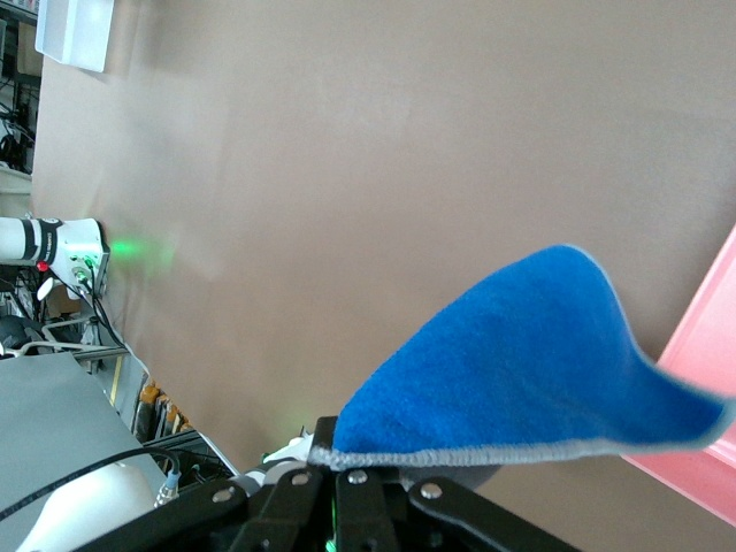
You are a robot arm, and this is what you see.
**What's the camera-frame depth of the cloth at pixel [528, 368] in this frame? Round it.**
approx. 17 cm

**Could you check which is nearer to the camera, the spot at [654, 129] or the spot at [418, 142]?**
the spot at [654, 129]

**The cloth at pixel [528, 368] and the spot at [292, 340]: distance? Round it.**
approx. 66 cm

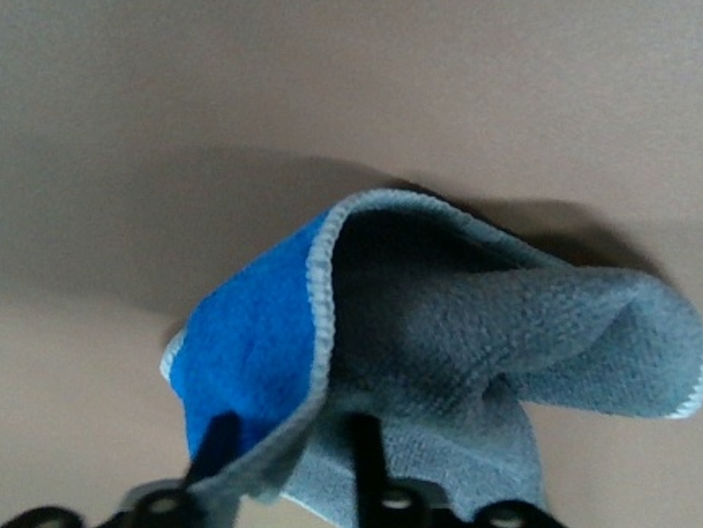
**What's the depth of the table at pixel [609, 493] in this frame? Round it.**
approx. 22 cm

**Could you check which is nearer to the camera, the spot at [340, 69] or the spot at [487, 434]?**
the spot at [340, 69]

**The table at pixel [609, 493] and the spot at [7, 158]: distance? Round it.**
approx. 21 cm

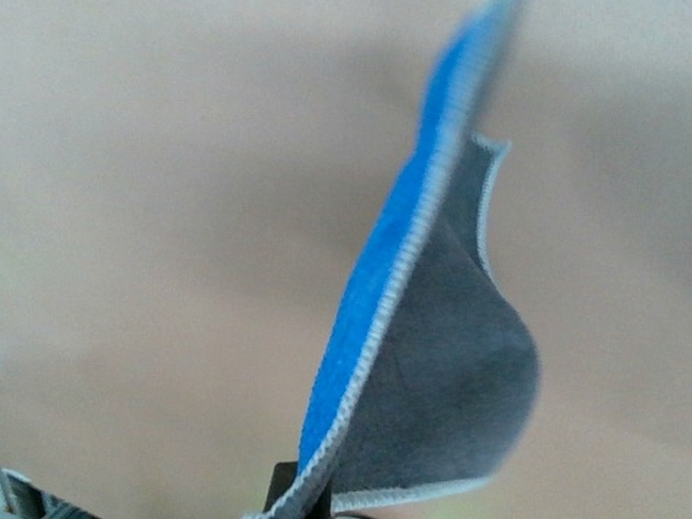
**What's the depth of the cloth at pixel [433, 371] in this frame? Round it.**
approx. 20 cm

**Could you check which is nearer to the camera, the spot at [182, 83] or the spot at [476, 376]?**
the spot at [476, 376]

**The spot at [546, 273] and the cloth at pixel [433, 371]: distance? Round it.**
approx. 31 cm

